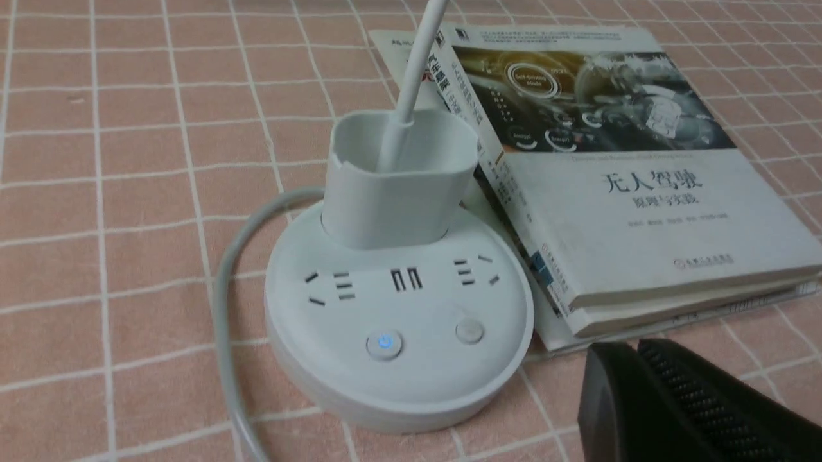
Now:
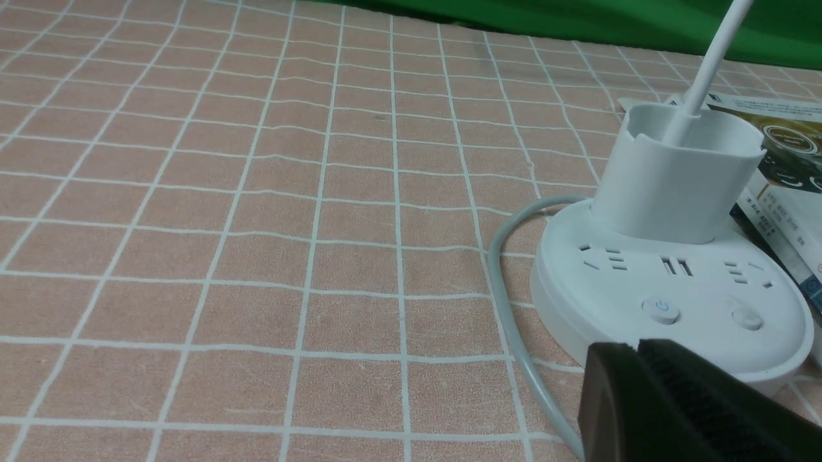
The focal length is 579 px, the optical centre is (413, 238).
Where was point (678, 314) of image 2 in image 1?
[401, 346]
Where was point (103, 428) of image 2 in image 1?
out of view
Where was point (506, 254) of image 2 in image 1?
[238, 276]
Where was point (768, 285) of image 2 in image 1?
[494, 279]
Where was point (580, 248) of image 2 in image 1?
[306, 278]
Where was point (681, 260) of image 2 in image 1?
[411, 269]
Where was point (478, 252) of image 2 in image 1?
[203, 283]
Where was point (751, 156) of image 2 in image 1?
[464, 169]
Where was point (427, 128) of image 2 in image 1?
[140, 105]
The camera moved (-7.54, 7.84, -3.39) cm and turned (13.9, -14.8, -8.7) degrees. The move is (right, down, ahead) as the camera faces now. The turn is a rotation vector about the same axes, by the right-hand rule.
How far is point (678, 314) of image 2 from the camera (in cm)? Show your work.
In image 1: (401, 346)
Lens distortion: small
Corrected for the turn = (401, 346) rotated by (-13.9, 14.8, 8.7) degrees = (529, 515)
Shift in y = 515 - 314 = 201 px
Pixels from centre = 515 - 238 = 277 px
Depth = (focal length * move down - pixels from centre * move ahead) / shift = (579 * 7.84 - 277 * (-3.39)) / 201 = (4539.36 - (-939.03)) / 201 = 5478.39 / 201 = 27.3 cm
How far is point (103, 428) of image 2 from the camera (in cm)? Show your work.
In image 1: out of view, so can't triangulate
Depth ≈ 23.6 cm
